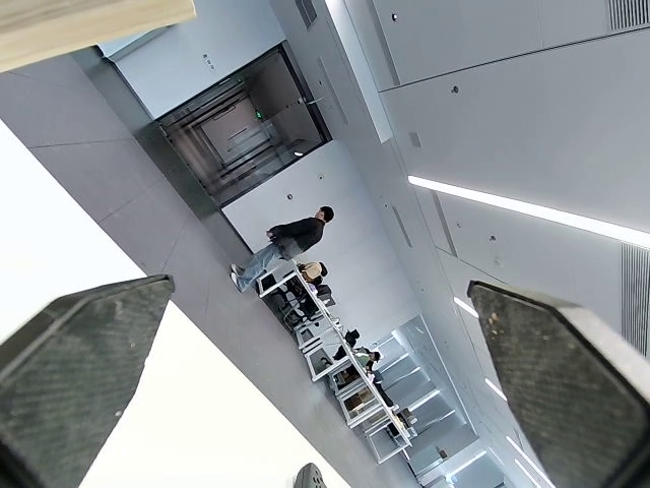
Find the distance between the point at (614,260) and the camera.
Approximately 186.6 centimetres
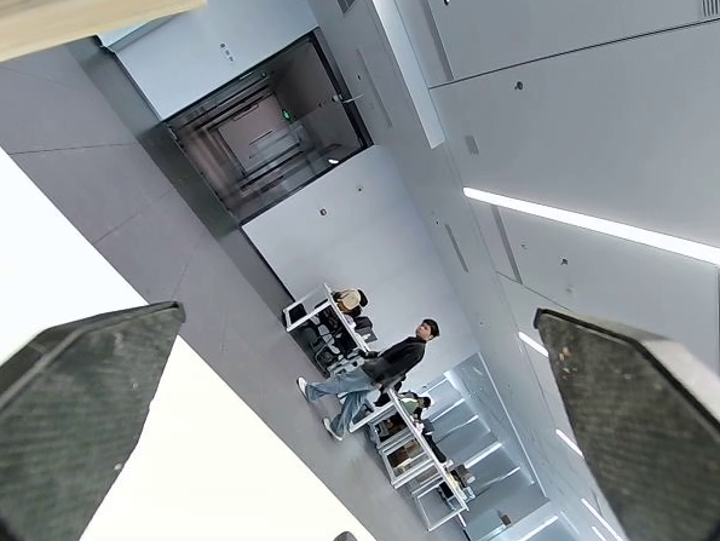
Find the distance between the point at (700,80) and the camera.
Approximately 127.4 centimetres
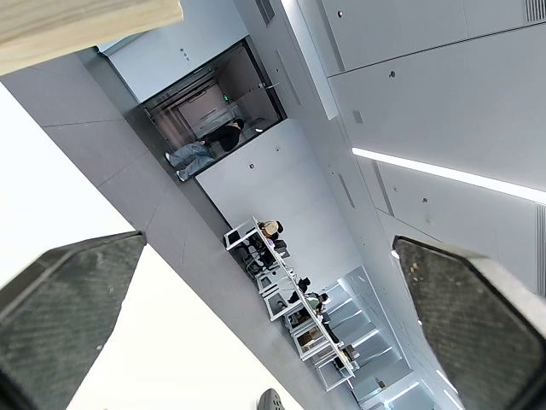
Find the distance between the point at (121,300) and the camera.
Approximately 8.3 centimetres
